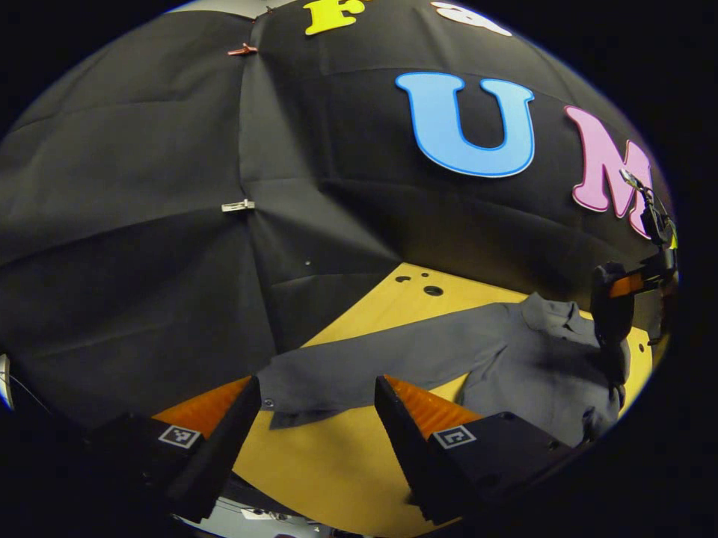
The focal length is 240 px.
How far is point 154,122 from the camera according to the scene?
30.4 cm

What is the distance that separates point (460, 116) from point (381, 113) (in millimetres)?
200

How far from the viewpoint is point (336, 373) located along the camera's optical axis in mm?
340

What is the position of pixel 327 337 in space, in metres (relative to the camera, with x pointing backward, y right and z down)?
(-0.468, -0.060, 0.159)

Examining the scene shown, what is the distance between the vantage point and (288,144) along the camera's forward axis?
2.020 feet

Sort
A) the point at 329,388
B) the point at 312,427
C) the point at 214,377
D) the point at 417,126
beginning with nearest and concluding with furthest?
the point at 312,427, the point at 329,388, the point at 417,126, the point at 214,377

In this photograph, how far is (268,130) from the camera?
1.869 ft

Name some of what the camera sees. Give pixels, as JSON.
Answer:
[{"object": "yellow counter", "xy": [327, 463]}, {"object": "grey garment", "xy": [536, 374]}]

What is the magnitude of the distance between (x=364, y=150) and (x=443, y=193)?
0.242 metres

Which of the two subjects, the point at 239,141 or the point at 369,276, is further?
the point at 369,276

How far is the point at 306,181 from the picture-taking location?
2.203ft

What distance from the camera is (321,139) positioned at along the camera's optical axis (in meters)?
0.603

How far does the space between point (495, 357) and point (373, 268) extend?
1.622 ft

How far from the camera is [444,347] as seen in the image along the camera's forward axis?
1.311ft

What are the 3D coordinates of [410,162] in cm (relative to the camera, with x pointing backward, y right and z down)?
(-54.0, 14.0, -30.1)

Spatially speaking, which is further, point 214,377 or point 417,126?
point 214,377

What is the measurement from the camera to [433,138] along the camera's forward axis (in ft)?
1.537

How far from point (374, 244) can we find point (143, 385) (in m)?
0.857
